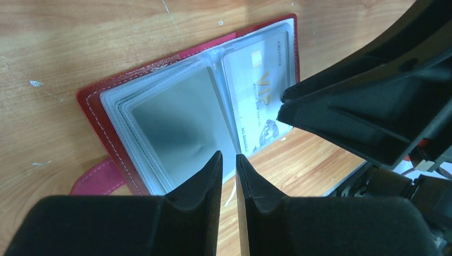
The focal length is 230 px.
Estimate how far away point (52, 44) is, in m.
0.10
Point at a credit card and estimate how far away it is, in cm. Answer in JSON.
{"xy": [255, 64], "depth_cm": 16.2}
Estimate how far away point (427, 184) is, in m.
0.35
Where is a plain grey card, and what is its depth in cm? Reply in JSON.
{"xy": [179, 117], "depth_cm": 13.9}
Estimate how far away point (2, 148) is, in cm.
10.3
